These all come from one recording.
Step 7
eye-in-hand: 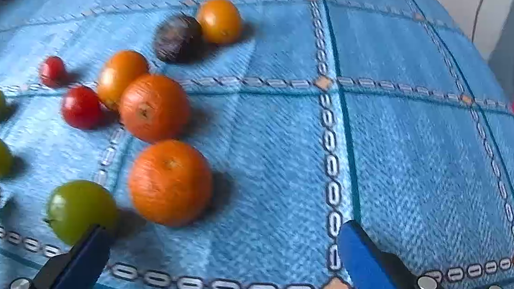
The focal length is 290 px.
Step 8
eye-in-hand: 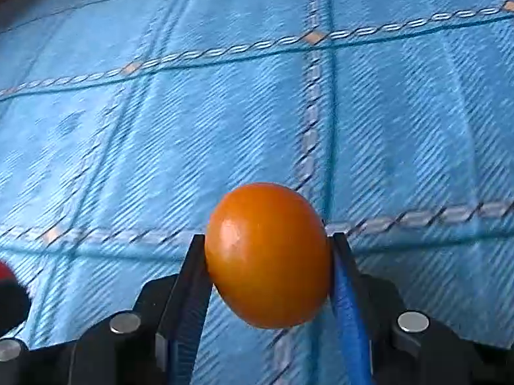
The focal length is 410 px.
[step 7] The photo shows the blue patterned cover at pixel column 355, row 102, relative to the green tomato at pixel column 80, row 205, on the right.
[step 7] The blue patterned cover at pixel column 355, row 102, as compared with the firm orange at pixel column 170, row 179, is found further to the right in the image.
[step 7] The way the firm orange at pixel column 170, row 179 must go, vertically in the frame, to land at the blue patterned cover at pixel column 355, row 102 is up.
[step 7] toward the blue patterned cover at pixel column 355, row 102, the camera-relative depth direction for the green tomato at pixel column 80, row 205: farther
